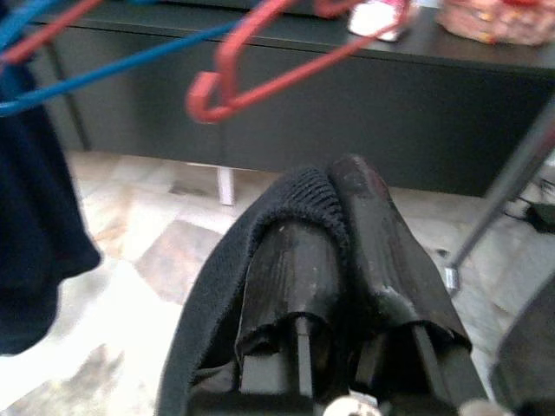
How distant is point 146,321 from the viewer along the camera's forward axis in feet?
2.877

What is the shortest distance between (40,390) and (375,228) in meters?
0.940

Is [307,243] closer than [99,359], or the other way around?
[307,243]

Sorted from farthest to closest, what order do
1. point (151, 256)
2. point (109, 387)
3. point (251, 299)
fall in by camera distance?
1. point (151, 256)
2. point (109, 387)
3. point (251, 299)

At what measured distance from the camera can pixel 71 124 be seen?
899mm

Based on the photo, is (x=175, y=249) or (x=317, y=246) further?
(x=175, y=249)

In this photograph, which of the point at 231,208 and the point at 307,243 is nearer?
the point at 307,243

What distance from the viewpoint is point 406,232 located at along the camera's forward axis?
0.068m

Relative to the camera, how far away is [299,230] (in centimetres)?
6.3

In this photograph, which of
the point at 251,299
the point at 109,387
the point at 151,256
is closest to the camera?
the point at 251,299

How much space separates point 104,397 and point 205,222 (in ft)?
1.808

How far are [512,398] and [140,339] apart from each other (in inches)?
31.95

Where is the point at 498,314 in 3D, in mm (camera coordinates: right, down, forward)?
(611, 308, 983)

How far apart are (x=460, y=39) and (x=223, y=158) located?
2.053ft

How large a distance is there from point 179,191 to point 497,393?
1055 millimetres

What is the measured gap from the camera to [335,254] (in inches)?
2.42

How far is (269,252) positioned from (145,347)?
2.927ft

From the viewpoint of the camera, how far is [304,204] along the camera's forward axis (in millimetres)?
67

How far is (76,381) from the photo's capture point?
0.760 metres

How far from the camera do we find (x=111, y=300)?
910 mm

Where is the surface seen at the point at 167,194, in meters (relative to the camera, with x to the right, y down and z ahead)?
(-0.390, -0.033, 1.230)

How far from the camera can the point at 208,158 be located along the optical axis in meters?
0.913

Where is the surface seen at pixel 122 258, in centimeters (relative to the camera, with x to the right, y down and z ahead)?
(-45.1, 15.7, 101.1)
